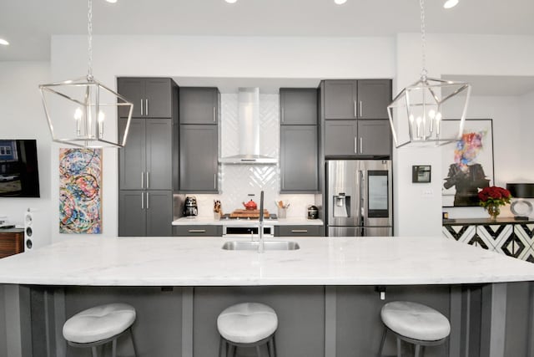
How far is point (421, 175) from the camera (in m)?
3.643
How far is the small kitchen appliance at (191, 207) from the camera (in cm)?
432.4
